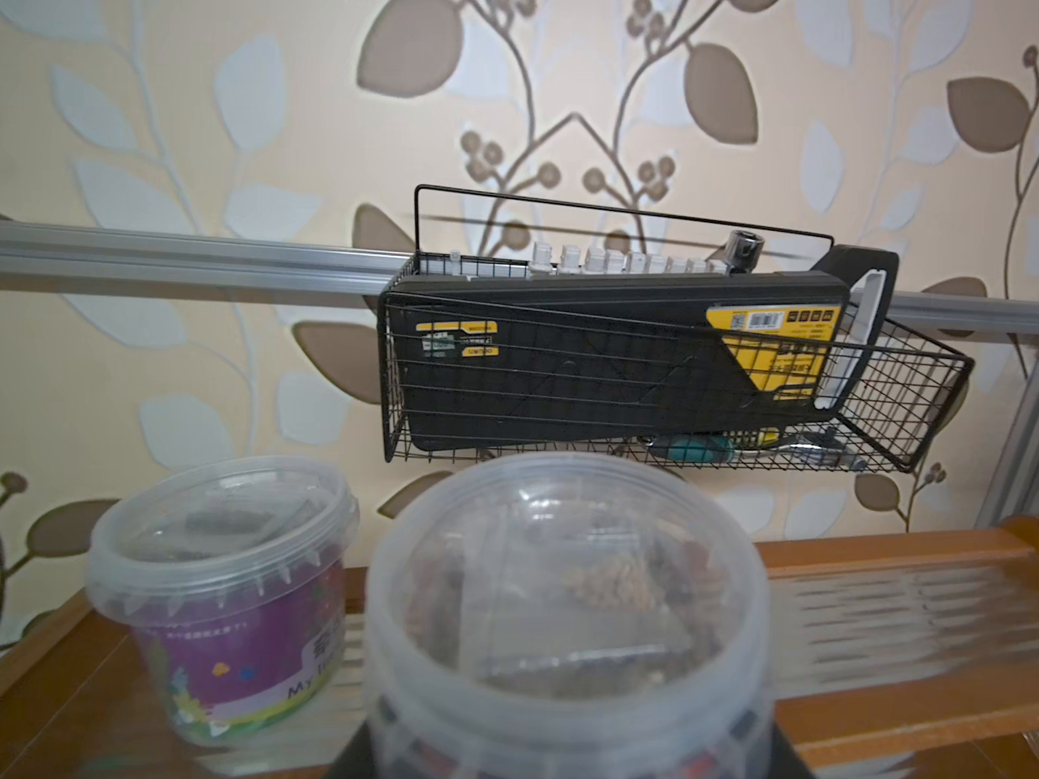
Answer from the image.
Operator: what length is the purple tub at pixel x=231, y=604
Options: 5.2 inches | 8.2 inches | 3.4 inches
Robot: 3.4 inches
